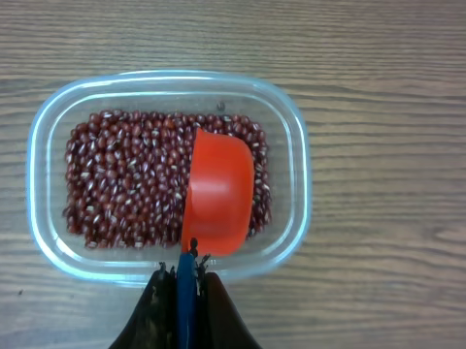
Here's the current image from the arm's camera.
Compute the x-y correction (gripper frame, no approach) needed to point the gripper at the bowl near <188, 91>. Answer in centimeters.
0.5 to the left, 3.8 up

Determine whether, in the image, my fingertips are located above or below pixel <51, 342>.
above

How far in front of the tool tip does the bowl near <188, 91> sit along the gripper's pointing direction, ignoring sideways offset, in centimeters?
11.5

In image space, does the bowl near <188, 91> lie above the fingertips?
yes

